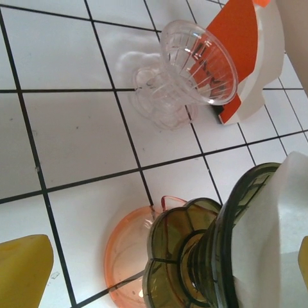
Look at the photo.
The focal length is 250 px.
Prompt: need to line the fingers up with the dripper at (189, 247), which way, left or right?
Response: Right

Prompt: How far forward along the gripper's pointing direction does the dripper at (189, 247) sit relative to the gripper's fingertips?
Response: Approximately 6.0 cm

